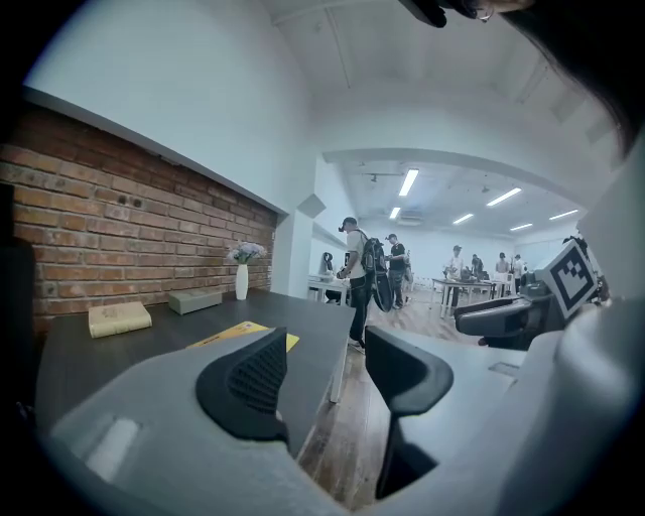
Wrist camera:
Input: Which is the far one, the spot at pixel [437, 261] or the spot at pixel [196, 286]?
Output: The spot at pixel [437, 261]
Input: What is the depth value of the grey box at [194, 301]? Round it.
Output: 53 cm
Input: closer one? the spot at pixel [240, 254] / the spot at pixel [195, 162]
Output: The spot at pixel [195, 162]
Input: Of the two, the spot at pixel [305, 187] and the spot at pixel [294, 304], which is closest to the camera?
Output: The spot at pixel [294, 304]
